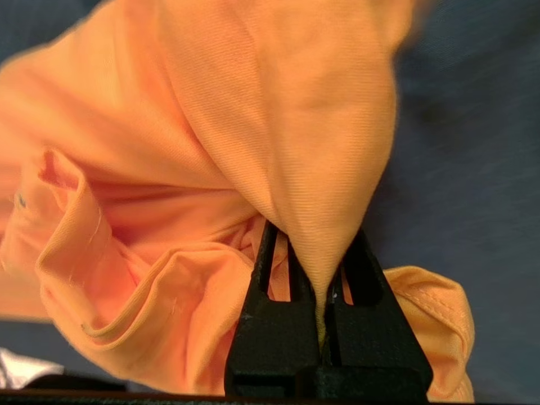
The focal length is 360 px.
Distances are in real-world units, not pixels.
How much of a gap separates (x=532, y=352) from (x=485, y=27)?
120 mm

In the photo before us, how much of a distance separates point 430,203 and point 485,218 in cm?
1.9

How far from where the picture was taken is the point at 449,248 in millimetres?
132

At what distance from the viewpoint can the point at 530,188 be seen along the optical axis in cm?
11.8

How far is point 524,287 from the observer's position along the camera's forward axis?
128mm

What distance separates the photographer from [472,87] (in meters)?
0.11

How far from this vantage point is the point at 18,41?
0.15m

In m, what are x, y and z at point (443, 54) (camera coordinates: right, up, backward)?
(0.056, 0.047, -0.114)

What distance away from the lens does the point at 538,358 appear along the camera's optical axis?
0.14 meters

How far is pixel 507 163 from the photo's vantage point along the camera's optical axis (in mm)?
117

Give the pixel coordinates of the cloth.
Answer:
(274, 140)

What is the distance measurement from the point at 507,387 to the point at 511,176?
0.293ft

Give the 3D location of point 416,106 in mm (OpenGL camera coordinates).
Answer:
(51, 33, -124)

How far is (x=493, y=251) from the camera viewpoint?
5.01 inches
